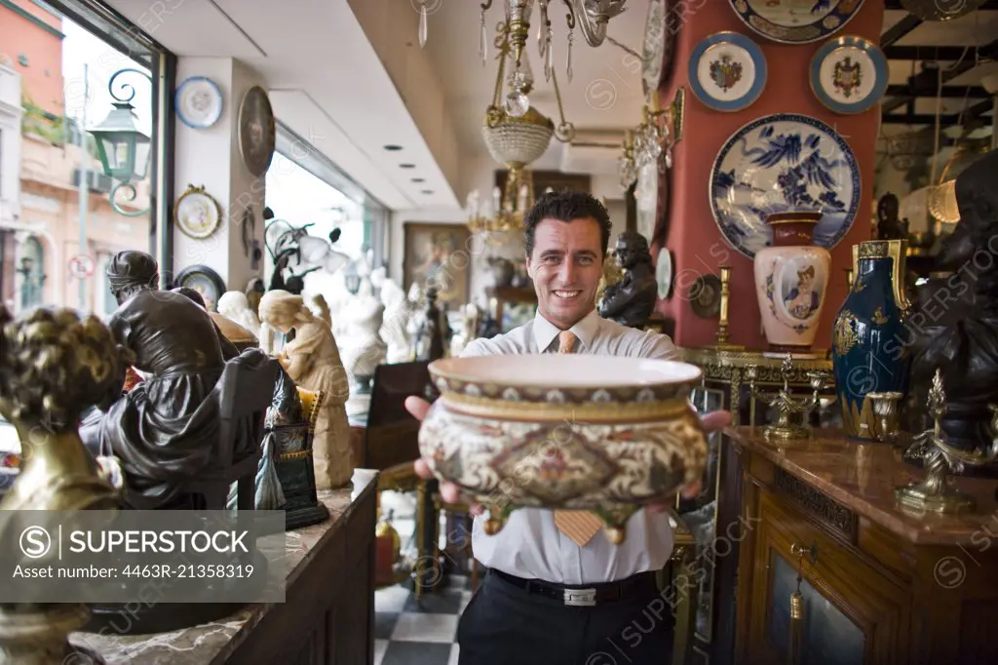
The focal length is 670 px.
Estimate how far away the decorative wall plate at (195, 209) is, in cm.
373.4
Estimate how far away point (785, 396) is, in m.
2.359
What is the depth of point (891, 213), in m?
4.055
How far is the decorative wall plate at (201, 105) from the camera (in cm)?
370.9
